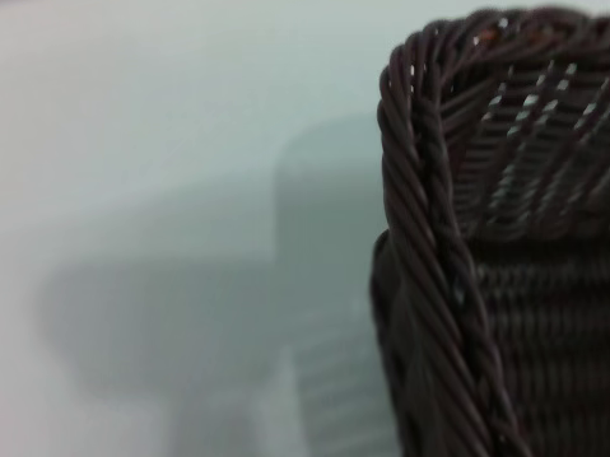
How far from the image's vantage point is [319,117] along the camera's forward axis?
36.5cm

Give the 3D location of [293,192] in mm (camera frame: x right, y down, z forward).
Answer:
(-5, -16, 347)

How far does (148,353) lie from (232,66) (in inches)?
5.73

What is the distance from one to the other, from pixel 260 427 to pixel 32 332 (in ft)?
0.32

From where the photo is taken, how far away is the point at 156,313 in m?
0.32

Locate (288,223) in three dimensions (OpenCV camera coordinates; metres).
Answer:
(-0.007, -0.002, 0.340)

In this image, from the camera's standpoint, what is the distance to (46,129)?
352mm

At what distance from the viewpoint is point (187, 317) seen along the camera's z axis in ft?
1.04

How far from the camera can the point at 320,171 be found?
0.35m

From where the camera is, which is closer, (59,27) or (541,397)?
(541,397)

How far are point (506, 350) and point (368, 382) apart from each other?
2.25 inches

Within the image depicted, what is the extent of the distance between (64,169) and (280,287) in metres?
0.11

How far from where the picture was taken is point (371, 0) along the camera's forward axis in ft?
1.31

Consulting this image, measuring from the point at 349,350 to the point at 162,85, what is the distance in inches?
6.03

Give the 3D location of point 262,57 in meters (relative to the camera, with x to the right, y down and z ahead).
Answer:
(-0.020, -0.083, 0.378)

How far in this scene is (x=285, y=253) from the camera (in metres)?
0.33

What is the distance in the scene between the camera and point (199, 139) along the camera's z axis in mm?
356

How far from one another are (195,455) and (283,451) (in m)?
0.03

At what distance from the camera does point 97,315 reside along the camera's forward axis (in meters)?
0.32

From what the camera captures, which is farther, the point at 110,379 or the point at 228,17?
the point at 228,17
